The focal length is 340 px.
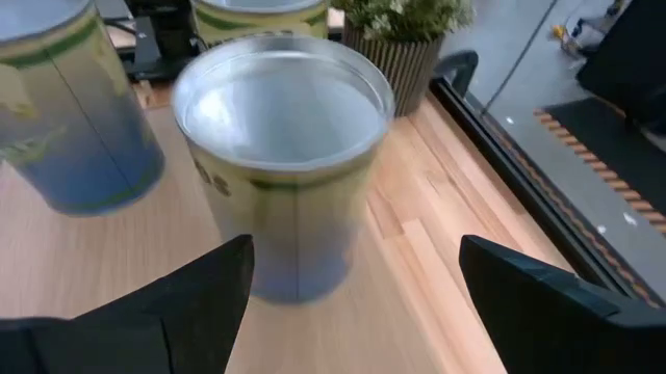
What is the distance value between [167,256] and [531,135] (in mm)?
2113

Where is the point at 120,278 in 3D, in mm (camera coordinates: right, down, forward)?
(-103, 44, 163)

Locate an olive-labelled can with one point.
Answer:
[282,156]

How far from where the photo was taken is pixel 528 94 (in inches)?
84.10

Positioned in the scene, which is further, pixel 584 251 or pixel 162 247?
pixel 584 251

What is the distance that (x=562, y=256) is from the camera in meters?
0.361

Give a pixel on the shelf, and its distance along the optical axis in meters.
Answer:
(416, 261), 0.345 meters

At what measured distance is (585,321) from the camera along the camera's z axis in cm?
6.1

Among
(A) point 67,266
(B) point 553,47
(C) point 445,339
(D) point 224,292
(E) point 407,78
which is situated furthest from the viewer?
(B) point 553,47

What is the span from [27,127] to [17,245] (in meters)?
0.071

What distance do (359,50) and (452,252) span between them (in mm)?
259

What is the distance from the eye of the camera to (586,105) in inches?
83.04

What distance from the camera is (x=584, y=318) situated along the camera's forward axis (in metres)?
0.061

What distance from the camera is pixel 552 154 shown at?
178.4 cm

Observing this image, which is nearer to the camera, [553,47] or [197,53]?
[197,53]

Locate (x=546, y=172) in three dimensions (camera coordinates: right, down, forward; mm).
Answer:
(1101, -86, 1695)

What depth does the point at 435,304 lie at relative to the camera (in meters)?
0.316

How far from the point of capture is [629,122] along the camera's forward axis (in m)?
2.030
